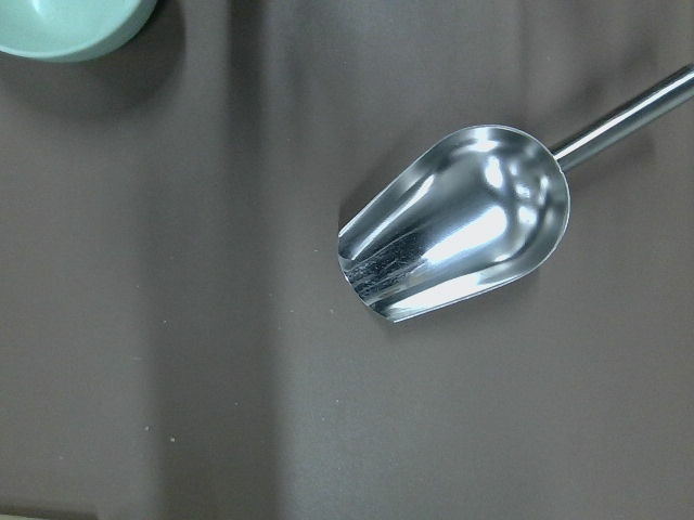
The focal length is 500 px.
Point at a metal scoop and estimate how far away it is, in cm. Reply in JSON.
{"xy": [473, 217], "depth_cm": 31.5}
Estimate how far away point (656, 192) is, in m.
0.341
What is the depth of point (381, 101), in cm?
33.8
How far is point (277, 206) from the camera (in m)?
0.341
